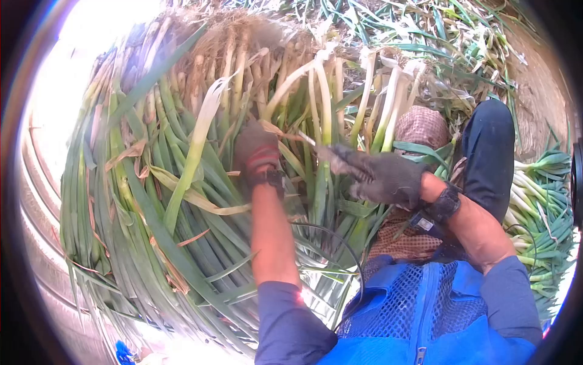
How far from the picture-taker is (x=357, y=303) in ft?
0.93

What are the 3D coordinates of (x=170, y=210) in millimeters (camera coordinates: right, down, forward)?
(-222, 42, 248)

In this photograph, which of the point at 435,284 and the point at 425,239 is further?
the point at 425,239

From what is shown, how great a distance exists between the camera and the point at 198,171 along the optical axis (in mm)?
288

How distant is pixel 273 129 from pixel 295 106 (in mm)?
135

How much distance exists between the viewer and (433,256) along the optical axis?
0.28 m

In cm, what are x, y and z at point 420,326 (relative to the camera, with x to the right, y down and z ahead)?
(14.4, 17.6, 14.6)

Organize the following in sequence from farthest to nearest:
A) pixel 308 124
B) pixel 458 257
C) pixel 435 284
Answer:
pixel 308 124 > pixel 458 257 > pixel 435 284

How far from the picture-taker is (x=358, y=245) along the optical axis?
431mm

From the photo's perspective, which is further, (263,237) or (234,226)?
(234,226)

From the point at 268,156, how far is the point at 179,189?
179 millimetres

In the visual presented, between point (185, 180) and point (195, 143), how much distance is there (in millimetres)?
62

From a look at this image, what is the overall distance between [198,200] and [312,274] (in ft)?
1.38

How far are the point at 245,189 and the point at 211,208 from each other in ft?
0.51

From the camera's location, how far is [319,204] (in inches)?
18.36

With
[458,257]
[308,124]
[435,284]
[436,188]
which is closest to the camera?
[435,284]

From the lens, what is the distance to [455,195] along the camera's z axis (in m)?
0.20

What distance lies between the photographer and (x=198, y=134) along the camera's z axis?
9.68 inches

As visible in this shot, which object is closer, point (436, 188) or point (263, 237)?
point (436, 188)

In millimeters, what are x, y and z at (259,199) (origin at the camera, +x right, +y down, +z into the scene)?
(-81, 26, 330)

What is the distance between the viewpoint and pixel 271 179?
13.64 inches

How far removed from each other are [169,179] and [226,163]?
0.17 m

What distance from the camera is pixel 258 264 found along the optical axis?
27.6 cm
